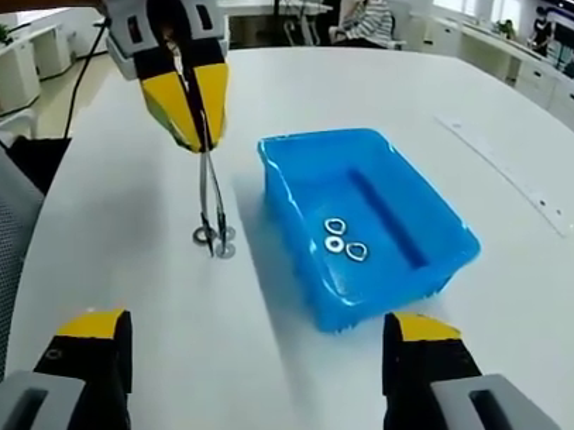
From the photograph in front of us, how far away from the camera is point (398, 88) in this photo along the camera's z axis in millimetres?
539

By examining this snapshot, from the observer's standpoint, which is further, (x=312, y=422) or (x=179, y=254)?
(x=179, y=254)

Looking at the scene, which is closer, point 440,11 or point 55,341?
point 55,341

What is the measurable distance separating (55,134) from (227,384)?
2.41 m

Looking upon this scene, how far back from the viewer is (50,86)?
2.51 meters

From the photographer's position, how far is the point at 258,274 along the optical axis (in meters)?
0.22

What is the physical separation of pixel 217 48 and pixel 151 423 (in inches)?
9.01

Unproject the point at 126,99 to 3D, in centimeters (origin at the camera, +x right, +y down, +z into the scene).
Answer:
(-28.0, -19.8, 43.7)

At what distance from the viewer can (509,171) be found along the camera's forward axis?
1.142ft

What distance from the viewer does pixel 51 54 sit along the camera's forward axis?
2498mm

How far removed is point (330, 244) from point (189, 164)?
17.8 cm

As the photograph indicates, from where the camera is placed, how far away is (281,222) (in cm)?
24.3

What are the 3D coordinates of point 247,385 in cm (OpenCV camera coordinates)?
(-2.1, 10.4, 15.8)

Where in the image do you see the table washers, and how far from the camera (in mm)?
[224,250], 232 mm

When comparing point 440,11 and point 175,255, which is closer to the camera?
point 175,255

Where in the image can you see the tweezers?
[209, 182]

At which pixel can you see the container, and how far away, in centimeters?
(429, 220), 22.2 centimeters

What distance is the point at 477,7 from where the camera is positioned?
3.64m

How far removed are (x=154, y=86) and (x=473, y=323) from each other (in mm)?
272

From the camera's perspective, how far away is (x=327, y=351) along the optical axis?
17.9cm
